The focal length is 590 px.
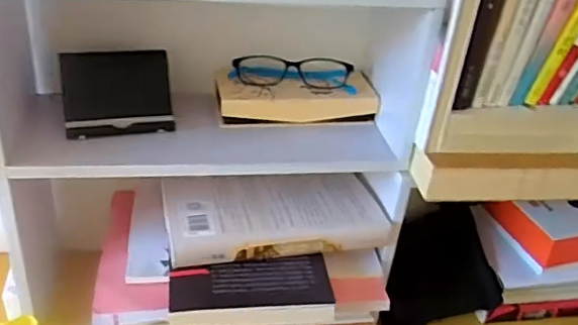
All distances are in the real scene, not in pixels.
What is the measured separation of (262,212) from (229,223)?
0.039 m

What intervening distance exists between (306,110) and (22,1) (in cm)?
30.4

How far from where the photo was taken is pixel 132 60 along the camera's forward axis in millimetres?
566

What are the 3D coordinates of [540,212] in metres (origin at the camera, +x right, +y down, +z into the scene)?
(0.297, 0.059, 0.692)

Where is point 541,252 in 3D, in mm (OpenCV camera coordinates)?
(287, 103, 667)

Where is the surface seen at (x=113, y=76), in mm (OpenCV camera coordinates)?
(-168, -83, 560)

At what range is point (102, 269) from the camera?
1.896ft

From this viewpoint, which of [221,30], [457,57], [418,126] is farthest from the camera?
[221,30]

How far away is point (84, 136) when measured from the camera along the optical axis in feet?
1.802

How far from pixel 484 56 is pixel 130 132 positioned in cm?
33.6

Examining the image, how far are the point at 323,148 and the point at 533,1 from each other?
0.251 meters

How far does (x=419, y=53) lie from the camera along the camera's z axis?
525 millimetres

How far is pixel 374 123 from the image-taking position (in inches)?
24.87

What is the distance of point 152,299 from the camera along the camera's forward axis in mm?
542

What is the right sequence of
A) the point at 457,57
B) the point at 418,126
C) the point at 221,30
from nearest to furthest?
the point at 457,57 < the point at 418,126 < the point at 221,30

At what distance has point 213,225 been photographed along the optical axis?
1.846 ft

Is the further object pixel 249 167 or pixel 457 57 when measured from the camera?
pixel 249 167

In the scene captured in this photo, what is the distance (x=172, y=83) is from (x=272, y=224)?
17.2 cm

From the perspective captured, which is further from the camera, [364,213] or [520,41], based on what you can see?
[364,213]

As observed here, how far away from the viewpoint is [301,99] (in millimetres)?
616

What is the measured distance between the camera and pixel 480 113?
0.543m

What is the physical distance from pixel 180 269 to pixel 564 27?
414 millimetres
